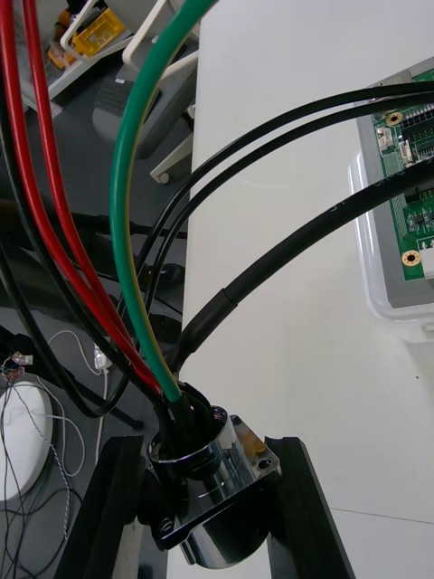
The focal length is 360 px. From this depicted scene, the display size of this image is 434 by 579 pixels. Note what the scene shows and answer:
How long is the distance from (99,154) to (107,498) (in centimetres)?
246.7

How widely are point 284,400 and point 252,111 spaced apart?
0.411 metres

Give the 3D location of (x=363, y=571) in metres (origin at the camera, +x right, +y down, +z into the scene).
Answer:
(0.115, 0.219, 0.271)

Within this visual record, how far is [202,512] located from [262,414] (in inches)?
11.49

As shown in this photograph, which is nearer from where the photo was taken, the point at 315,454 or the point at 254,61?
the point at 315,454

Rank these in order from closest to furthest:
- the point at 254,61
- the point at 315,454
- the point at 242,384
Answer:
the point at 315,454 < the point at 242,384 < the point at 254,61

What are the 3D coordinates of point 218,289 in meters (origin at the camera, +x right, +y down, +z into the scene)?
(0.006, 0.001, 0.448)

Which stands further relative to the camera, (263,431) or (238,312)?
(238,312)

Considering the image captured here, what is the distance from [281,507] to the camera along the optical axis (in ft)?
0.258

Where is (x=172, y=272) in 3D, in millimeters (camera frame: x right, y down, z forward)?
(-186, -69, 1593)

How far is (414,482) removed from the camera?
10.69 inches

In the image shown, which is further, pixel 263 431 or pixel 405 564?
pixel 263 431

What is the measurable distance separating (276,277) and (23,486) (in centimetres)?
153.9

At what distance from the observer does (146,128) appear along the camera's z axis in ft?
3.802

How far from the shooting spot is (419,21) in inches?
16.25

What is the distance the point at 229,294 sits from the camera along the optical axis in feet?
0.327

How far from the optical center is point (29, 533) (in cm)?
141.0

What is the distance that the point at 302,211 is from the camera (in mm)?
416

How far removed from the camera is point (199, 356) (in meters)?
0.427

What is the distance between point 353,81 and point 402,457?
0.422 metres

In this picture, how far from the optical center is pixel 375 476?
0.287 m

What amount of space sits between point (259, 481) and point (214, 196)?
45.8cm

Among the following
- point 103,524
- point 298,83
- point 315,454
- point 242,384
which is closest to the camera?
point 103,524
